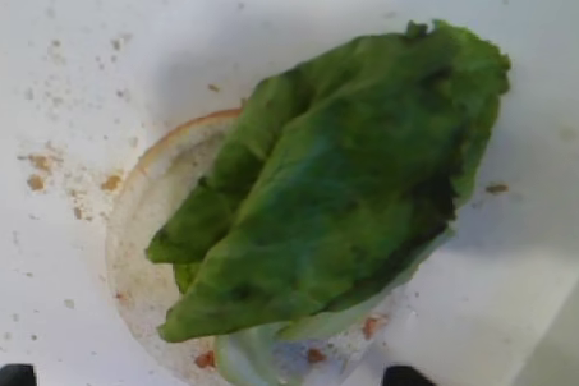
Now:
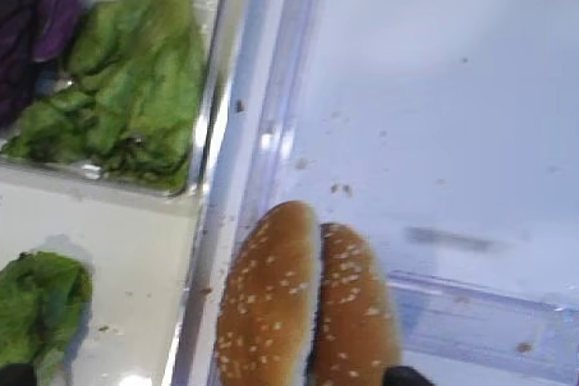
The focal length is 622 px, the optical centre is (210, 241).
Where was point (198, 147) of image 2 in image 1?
out of view
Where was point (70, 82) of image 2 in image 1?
out of view
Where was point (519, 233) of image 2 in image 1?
out of view
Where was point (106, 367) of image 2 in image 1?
[477, 257]
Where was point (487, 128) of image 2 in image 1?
out of view
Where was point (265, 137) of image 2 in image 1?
out of view
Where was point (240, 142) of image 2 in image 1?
out of view
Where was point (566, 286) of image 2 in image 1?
out of view
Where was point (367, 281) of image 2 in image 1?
out of view
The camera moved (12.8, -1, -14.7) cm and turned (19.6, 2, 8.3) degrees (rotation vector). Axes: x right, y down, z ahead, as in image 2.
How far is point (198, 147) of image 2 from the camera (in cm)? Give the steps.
In image 1: out of view, so can't triangulate
Estimated depth ≈ 29.8 cm
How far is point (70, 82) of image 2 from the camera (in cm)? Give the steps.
In image 1: out of view, so can't triangulate
Estimated depth ≈ 30.1 cm
